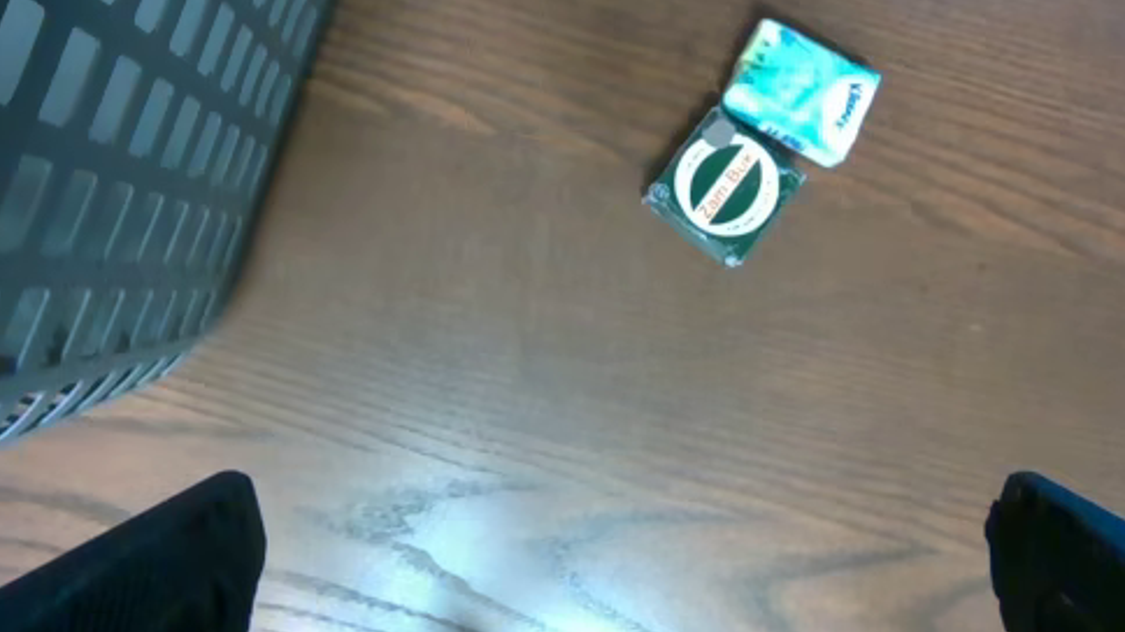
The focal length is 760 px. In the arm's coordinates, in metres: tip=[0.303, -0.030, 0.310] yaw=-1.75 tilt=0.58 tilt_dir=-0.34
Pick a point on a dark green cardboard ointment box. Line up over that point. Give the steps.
Dark green cardboard ointment box: at (719, 194)
Where the gripper would land: (555, 378)
Gap right in the picture: about 0.083 m
Gap up in the picture: about 0.098 m
Picture right, in the arm's axes = (cos(yaw), sin(yaw)) = (cos(-1.75), sin(-1.75)) = (-0.178, -0.984)
Picture up, in the arm's axes = (-sin(yaw), cos(yaw)) = (0.984, -0.178)
Move = gap right * picture right + gap up * picture up = 0.083 * (-0.178, -0.984) + 0.098 * (0.984, -0.178) = (0.082, -0.099) m
New position = tip + move = (0.303, -0.030) + (0.082, -0.099) = (0.385, -0.129) m
Length of the move = sqrt(0.082^2 + (-0.099)^2) = 0.129 m
Lined up before moving (within 0.02 m)? 0.129 >= 0.02, so no
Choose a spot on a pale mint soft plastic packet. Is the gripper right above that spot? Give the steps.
Pale mint soft plastic packet: at (803, 91)
Where the gripper would land: (555, 378)
Gap right in the picture: about 0.127 m
Gap up in the picture: about 0.153 m
Picture right, in the arm's axes = (cos(yaw), sin(yaw)) = (cos(-1.75), sin(-1.75)) = (-0.178, -0.984)
Picture up, in the arm's axes = (-sin(yaw), cos(yaw)) = (0.984, -0.178)
Move = gap right * picture right + gap up * picture up = 0.127 * (-0.178, -0.984) + 0.153 * (0.984, -0.178) = (0.128, -0.152) m
New position = tip + move = (0.303, -0.030) + (0.128, -0.152) = (0.431, -0.182) m
Length of the move = sqrt(0.128^2 + (-0.152)^2) = 0.199 m
Lined up (within 0.02 m)? 0.199 >= 0.02, so no
